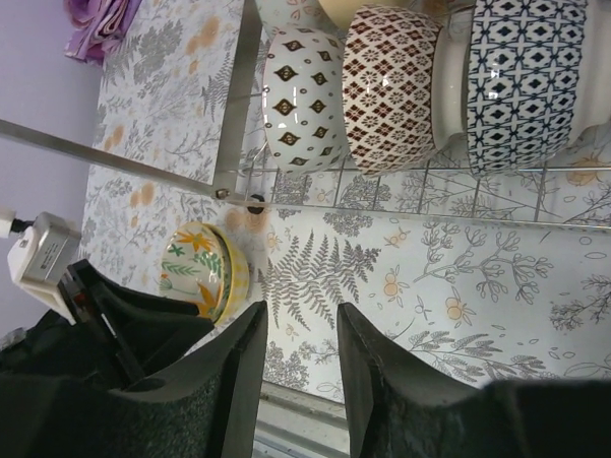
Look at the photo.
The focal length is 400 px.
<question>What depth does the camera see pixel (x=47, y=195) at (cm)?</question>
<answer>78.2 centimeters</answer>
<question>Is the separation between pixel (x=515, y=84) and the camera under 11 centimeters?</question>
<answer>No</answer>
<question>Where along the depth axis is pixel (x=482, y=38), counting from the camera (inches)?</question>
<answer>6.7 inches</answer>
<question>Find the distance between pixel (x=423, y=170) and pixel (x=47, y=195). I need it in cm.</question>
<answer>75.6 centimeters</answer>
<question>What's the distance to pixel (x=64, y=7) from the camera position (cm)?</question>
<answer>80.9 centimeters</answer>
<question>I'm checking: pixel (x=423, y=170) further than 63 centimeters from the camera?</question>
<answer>No</answer>
